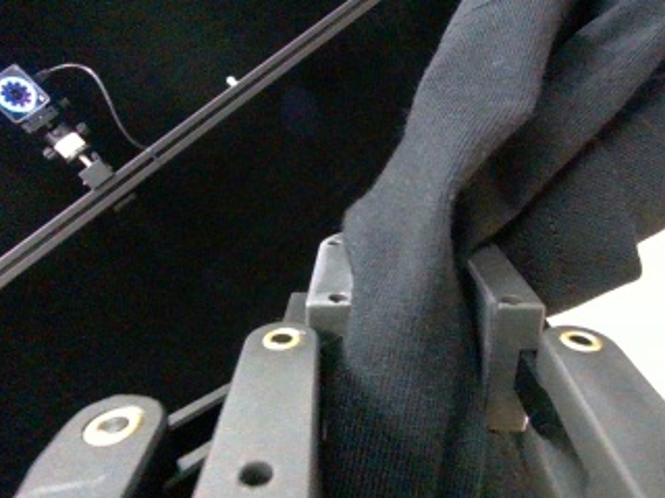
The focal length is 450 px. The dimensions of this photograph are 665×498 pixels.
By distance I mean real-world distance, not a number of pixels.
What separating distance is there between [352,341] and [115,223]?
2.992 ft

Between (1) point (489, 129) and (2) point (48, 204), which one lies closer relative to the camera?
(1) point (489, 129)

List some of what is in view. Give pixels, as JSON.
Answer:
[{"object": "black knitted cloth garment", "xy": [499, 156]}]

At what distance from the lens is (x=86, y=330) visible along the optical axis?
0.92m

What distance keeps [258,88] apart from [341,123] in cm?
20.0

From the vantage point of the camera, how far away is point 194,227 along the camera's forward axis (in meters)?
0.94

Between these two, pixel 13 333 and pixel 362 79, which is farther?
pixel 362 79

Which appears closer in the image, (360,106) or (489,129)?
(489,129)

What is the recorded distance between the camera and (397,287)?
0.246 ft

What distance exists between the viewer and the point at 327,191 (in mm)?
1035

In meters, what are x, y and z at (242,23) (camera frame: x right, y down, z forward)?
(-0.180, -0.455, 0.918)

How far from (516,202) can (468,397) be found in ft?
0.14

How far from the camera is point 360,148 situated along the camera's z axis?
1044 millimetres

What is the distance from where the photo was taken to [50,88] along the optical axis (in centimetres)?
82.4

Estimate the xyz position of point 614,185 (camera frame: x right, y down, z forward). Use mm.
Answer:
(60, -14, 93)

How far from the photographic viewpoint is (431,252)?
0.242 feet

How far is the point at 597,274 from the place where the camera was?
0.10m
